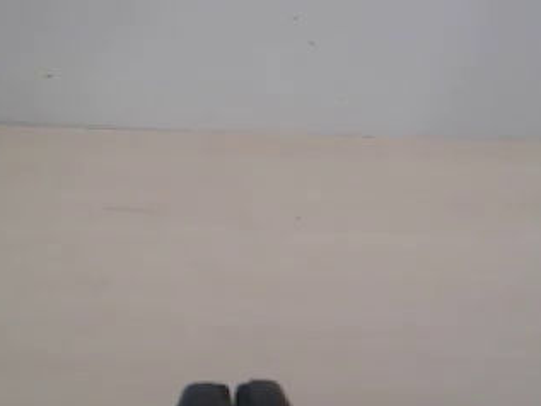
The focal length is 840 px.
Operator: Point (159, 55) closer than point (289, 222)?
Robot: No
Operator: Depth of point (289, 237) from the viewer, in cm? Round it.
Robot: 56
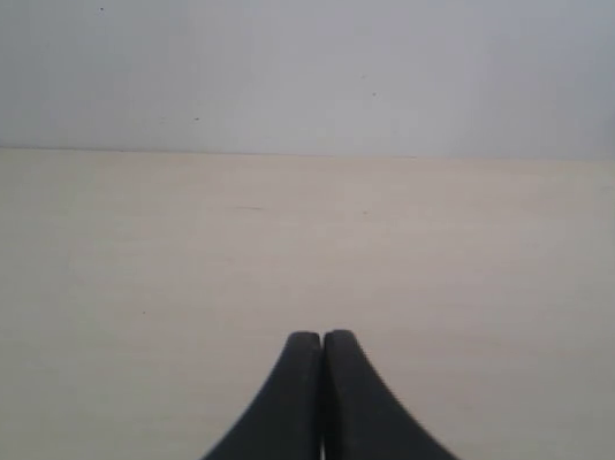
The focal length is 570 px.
Operator: Point (2, 209) closer than point (198, 274)?
Robot: No
Operator: Depth of the table @ (295, 239) from the viewer, in cm? Round it.
Robot: 54
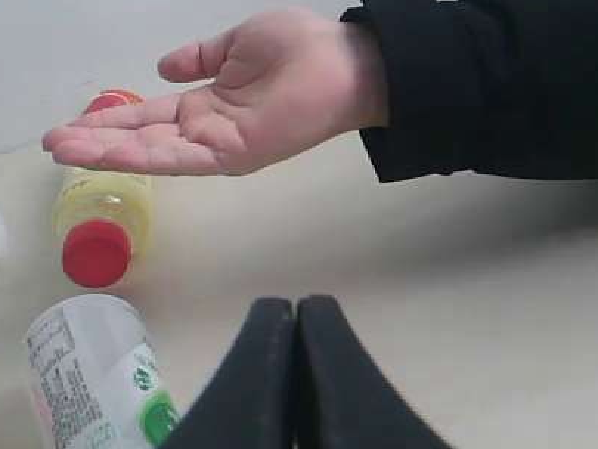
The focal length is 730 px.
Operator: The yellow bottle @ (104, 213) closer than the green-label bottle @ (98, 400)?
Robot: No
Operator: Depth of the dark sleeve @ (554, 67) from the viewer, in cm? Round it.
Robot: 31
